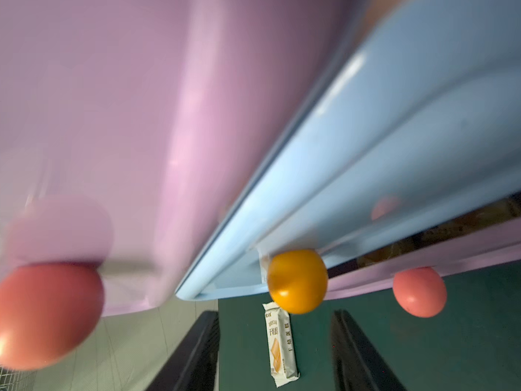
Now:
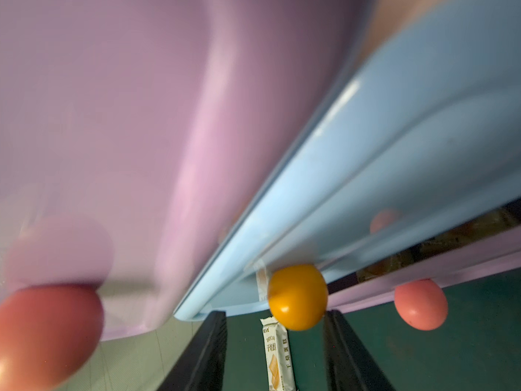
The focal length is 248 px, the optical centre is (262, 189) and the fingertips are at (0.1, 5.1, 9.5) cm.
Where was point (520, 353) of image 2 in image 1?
out of view
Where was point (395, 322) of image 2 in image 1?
[394, 307]
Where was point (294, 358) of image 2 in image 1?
[296, 341]
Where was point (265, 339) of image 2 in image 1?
[267, 324]
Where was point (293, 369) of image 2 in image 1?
[295, 352]
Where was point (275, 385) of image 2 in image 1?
[277, 368]
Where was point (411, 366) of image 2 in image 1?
[411, 348]
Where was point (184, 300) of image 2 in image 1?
[185, 280]
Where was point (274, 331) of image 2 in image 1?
[276, 315]
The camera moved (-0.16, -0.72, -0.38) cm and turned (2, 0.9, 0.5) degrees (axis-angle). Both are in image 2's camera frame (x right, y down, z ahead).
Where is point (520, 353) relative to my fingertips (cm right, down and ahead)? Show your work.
In image 1: out of view, so can't triangulate
Depth ~ 12.3 cm
Right of the camera ~ 12.9 cm
Down from the camera ~ 7.7 cm
From the fingertips = (right, down, depth) - fingertips = (12.9, 7.7, 12.3) - (0.1, 5.1, 9.5) = (12.8, 2.6, 2.8) cm
Is that point where the fingertips would close? no
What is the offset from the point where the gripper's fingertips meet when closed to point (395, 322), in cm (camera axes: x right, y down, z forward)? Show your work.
In image 1: (394, 307)
Lens distortion: small
With the camera's turn undone = (394, 307) rotated by (-2, -0.9, -0.5) degrees = (392, 316)
Disparity in y = 316 - 322 = -6 px, too small to triangulate
Depth ~ 18.1 cm
Right of the camera ~ 9.7 cm
Down from the camera ~ 9.1 cm
From the fingertips = (right, down, depth) - fingertips = (9.7, 9.1, 18.1) - (0.1, 5.1, 9.5) = (9.6, 4.0, 8.6) cm
Is that point where the fingertips would close? no
